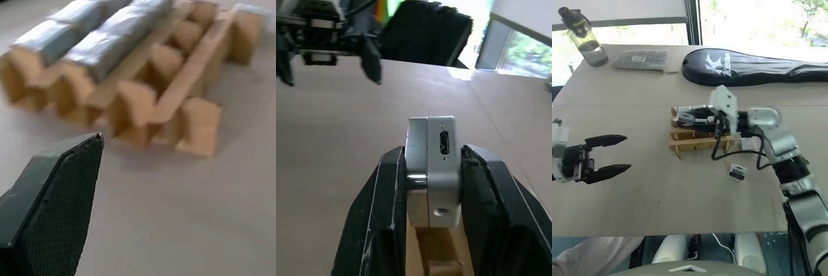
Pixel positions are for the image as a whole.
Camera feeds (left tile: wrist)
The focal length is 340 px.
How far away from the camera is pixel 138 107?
0.235m

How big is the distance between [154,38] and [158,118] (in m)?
0.099

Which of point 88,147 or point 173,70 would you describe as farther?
point 173,70

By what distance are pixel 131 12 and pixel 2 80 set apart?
114 mm

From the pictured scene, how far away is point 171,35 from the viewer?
287mm

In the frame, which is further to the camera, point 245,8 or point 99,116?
point 245,8

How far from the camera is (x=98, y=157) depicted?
0.101 m

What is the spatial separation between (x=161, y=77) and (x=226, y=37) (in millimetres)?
72

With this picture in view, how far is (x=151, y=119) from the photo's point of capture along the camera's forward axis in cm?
21.4

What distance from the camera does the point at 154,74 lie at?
0.270 meters

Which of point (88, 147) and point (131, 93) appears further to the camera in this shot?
point (131, 93)

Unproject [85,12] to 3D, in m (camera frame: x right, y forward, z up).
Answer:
(-0.044, 0.290, 0.106)

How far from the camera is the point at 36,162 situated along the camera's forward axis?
0.079 meters

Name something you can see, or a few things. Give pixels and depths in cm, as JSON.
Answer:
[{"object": "cameras", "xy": [84, 21], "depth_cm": 28.6}, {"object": "cardboard divider tray", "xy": [161, 76], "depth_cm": 26.8}]

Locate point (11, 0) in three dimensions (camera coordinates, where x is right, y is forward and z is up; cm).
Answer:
(-14.9, 42.0, 16.5)

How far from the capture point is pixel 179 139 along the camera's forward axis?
0.233m

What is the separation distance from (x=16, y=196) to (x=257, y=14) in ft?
0.921

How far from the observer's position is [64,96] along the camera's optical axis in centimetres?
25.7
